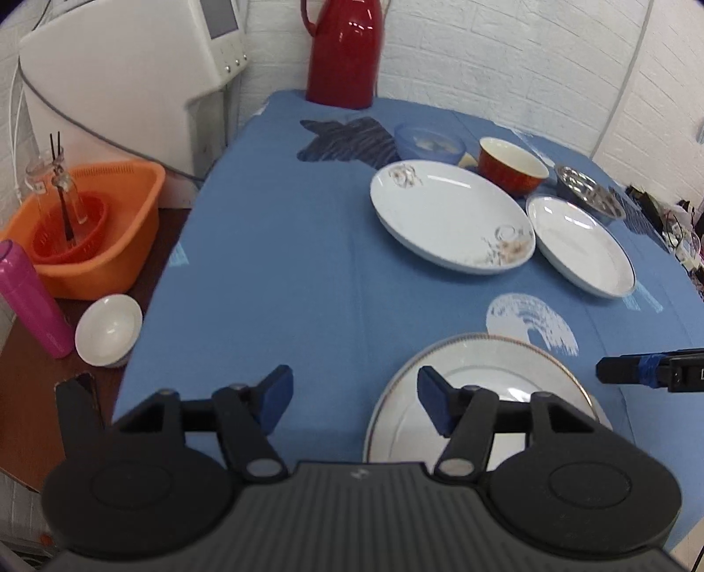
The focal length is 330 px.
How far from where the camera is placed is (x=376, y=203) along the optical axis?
0.297 m

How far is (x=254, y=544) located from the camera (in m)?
0.038

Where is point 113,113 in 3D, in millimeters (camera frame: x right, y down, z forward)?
(-435, -312, 382)

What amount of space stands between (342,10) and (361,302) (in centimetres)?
53.2

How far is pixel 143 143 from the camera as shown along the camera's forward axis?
0.445m

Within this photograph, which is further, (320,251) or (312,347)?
(320,251)

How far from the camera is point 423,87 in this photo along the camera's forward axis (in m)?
0.635

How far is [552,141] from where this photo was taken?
0.715m

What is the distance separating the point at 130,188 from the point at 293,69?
41.9cm

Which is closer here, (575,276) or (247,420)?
(247,420)

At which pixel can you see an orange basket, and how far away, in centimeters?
(97, 229), 41.5 centimeters

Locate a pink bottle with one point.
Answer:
[33,298]

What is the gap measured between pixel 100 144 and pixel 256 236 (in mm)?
472

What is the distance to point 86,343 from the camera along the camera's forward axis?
319 millimetres

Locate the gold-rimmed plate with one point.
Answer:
[478, 383]

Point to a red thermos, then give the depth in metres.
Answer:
(345, 53), 0.479 metres

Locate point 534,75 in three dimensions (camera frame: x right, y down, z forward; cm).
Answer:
(41.7, -52.7, 59.0)

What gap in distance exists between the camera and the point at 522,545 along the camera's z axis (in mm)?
36

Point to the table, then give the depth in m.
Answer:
(287,247), 0.287 m

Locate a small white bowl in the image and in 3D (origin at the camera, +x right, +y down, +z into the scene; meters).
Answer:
[108,336], at (-0.353, 0.062, 0.352)

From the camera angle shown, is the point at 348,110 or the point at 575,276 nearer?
the point at 575,276

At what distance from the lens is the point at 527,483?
50mm

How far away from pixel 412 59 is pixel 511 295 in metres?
0.589
